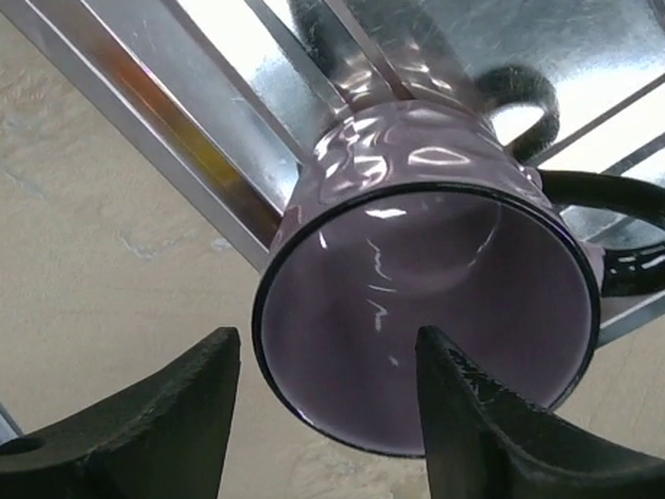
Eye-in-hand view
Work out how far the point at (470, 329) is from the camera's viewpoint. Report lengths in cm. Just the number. 19.7
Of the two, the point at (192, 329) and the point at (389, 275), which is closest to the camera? point at (389, 275)
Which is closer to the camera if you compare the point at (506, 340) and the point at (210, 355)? point at (210, 355)
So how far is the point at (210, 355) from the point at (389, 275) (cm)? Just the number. 11.6
